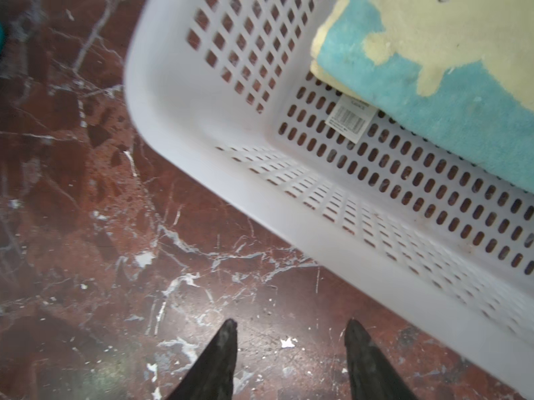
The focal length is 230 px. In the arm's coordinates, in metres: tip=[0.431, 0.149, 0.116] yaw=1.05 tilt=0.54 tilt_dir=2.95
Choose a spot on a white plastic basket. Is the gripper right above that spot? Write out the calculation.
White plastic basket: pixel (491, 268)
Where the gripper would land: (309, 269)
Offset right in the picture ≈ 0.137 m
Offset up in the picture ≈ 0.006 m
Picture right, in the arm's axes = (cos(yaw), sin(yaw)) = (cos(1.05), sin(1.05)) = (0.498, 0.867)
Picture up, in the arm's axes = (-sin(yaw), cos(yaw)) = (-0.867, 0.498)
Move = offset right × picture right + offset up × picture up = 0.137 × (0.498, 0.867) + 0.006 × (-0.867, 0.498) = (0.063, 0.122) m
Target = tip + move = (0.431, 0.149) + (0.063, 0.122) = (0.494, 0.271) m
Distance to move = √(0.063² + 0.122²) = 0.137 m
Lined up (within 0.02 m)? 0.137 ≥ 0.02, so no
